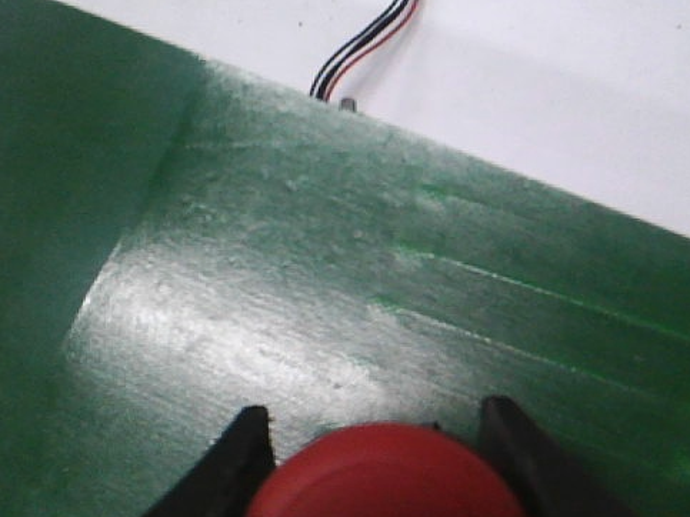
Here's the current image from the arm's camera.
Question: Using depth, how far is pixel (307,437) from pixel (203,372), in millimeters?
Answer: 29mm.

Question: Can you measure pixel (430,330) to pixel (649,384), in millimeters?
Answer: 50mm.

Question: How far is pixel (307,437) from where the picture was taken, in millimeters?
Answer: 160mm.

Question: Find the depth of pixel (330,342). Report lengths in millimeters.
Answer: 165mm.

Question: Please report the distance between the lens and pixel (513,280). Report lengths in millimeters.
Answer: 165mm.

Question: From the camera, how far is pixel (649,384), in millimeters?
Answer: 156mm.

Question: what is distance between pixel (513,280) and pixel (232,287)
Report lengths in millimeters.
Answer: 67mm.

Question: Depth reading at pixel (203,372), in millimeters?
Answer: 166mm.

